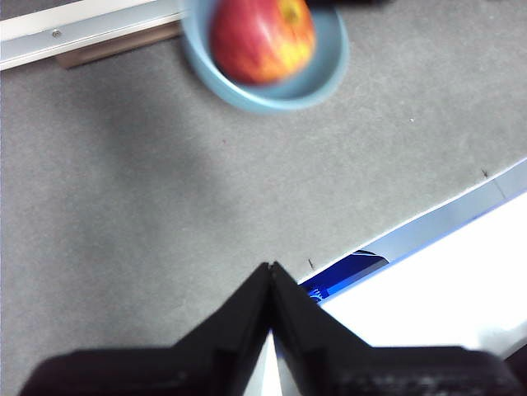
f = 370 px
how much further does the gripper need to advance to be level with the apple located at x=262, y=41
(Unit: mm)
207mm forward.
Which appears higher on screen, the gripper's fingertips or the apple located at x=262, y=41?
In the photo, the apple located at x=262, y=41 appears higher than the gripper's fingertips.
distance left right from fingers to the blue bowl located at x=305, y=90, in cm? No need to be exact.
My estimate is 3cm to the right.
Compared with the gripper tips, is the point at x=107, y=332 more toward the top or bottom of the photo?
The point at x=107, y=332 is nearer the bottom of the photo than the gripper tips.
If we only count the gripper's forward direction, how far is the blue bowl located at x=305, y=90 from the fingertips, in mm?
233mm.
